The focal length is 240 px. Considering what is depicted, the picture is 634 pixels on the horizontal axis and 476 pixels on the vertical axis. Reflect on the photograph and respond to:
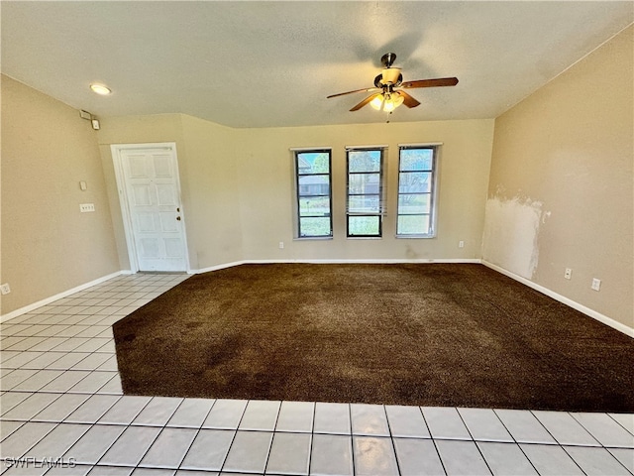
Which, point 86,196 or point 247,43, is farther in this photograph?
point 86,196

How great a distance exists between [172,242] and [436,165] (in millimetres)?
4588

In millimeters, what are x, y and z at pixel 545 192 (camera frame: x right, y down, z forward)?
(2779, -549, 2965)

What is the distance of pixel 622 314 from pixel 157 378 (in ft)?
12.7

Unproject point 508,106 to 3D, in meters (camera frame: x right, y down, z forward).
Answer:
(2.76, -1.89, 3.51)

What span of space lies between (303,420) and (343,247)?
3.30m

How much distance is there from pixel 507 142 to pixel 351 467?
4.43 m

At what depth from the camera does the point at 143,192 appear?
12.7 ft

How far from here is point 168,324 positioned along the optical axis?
2418 mm

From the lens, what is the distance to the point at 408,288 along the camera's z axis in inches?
129

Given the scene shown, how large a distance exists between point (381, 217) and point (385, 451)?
3.57 m

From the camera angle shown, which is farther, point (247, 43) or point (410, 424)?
point (247, 43)

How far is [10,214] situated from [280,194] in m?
3.26

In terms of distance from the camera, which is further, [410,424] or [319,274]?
[319,274]

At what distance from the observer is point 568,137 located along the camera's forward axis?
8.68 ft

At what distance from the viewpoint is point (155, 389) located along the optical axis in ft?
5.27

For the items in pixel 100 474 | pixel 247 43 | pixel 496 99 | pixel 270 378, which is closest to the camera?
pixel 100 474

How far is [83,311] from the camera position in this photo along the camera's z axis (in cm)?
273

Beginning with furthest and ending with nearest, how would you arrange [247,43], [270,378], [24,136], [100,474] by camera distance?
[24,136] > [247,43] > [270,378] > [100,474]

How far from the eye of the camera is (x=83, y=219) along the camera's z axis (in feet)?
11.4

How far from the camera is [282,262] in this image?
15.2 feet

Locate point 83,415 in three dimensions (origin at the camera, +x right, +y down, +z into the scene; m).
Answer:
(-1.36, 1.03, 1.42)

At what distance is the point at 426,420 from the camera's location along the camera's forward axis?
52.9 inches
